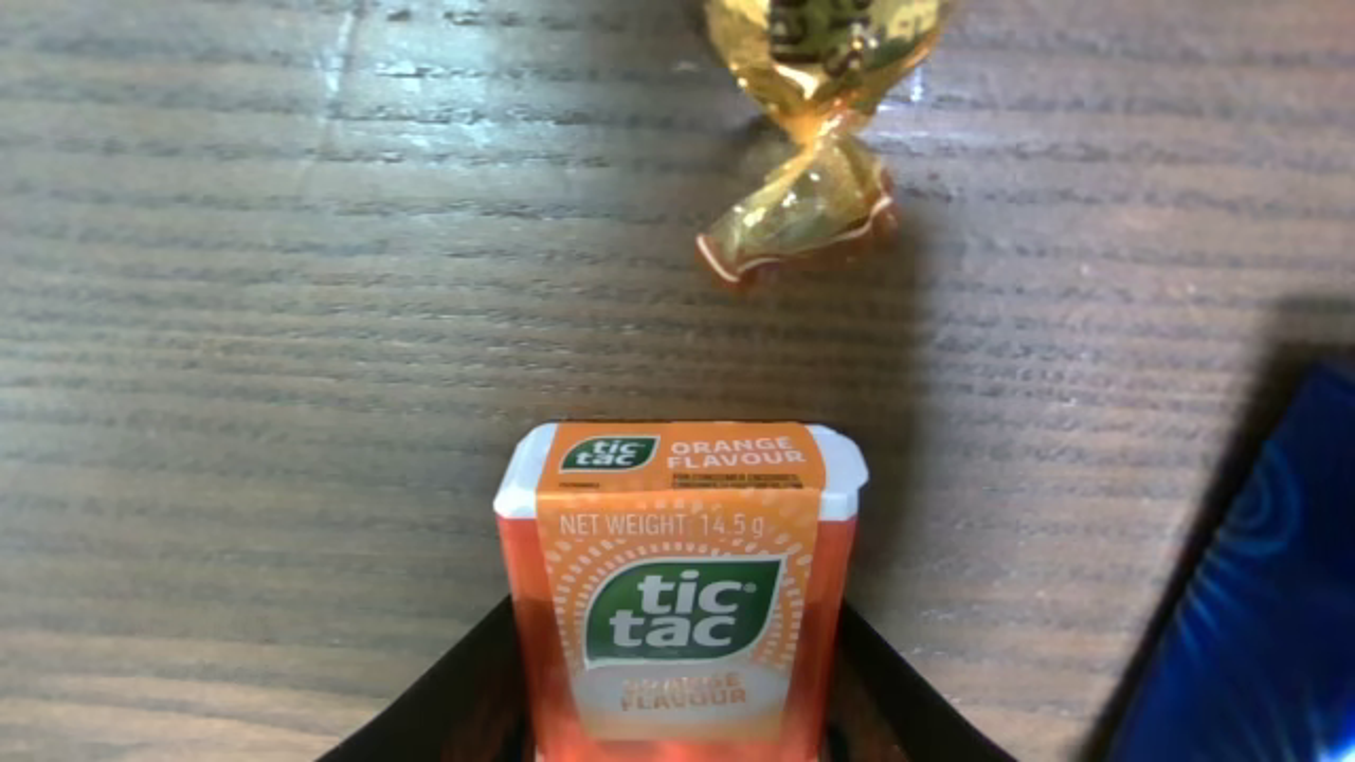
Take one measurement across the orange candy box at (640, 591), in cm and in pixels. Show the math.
Actual size ≈ 3.7 cm
Edges: (513, 591), (841, 591)
Apparent size = 841 - 513 = 328 px
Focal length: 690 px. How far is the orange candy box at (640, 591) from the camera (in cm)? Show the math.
Depth = focal length · actual size / apparent size = 690 · 3.7 / 328 = 7.8 cm
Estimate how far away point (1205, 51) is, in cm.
6.7
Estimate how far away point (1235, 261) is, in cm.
7.5
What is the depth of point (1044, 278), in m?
0.076
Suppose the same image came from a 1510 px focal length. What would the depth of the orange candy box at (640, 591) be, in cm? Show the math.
Depth = focal length · actual size / apparent size = 1510 · 3.7 / 328 = 17.0 cm
